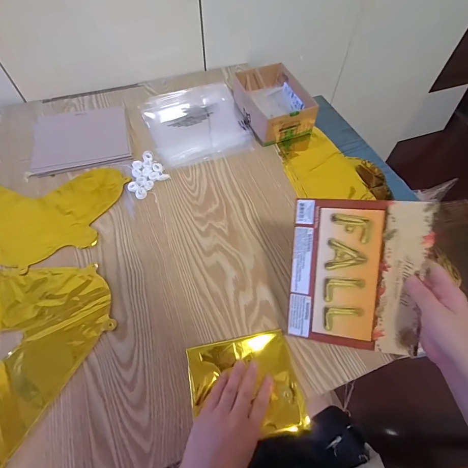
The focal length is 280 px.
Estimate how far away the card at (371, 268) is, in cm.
37.3
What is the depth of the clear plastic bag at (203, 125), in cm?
65.8
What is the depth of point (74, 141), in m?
0.618
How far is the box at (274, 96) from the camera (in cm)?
64.2
